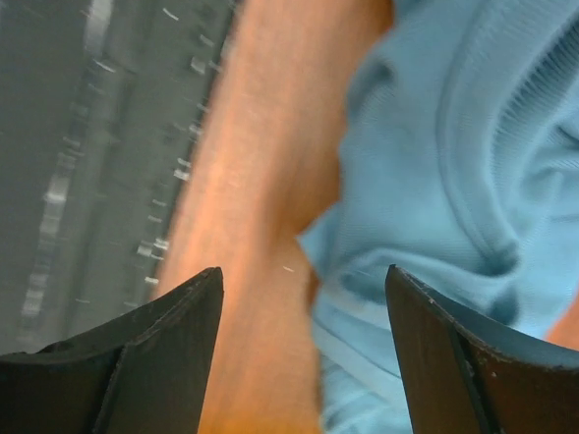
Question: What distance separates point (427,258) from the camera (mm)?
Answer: Approximately 184 millimetres

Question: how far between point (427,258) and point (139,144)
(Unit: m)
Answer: Approximately 0.162 metres

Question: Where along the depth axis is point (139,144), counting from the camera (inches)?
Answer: Approximately 8.4 inches

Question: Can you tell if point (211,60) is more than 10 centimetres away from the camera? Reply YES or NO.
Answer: YES

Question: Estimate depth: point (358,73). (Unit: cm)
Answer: Approximately 19.9 centimetres

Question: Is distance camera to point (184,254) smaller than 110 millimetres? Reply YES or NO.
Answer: NO

